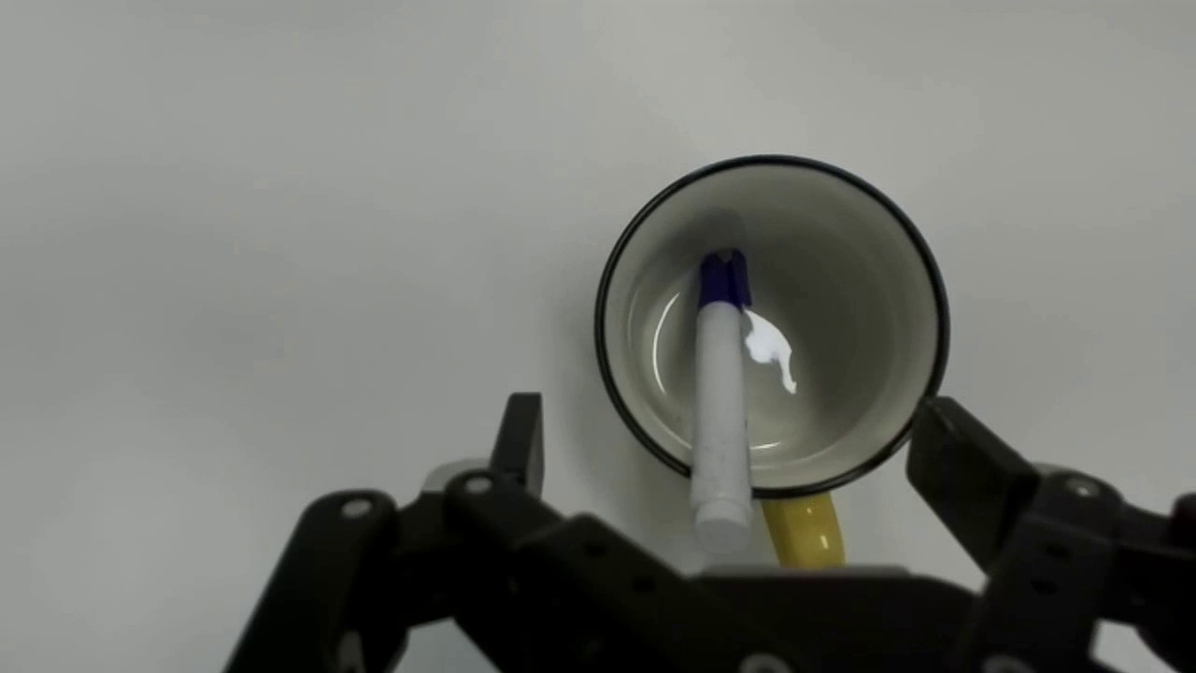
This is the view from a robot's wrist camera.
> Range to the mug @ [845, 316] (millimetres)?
228 mm or so.
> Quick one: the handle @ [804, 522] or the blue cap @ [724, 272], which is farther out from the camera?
It's the blue cap.
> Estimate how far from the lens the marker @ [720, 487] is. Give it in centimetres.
It's roughly 16.1 cm from the lens.
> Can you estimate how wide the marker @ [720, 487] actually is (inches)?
About 0.5 in across.
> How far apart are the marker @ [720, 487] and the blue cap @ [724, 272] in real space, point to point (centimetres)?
Estimated: 9.7 cm.
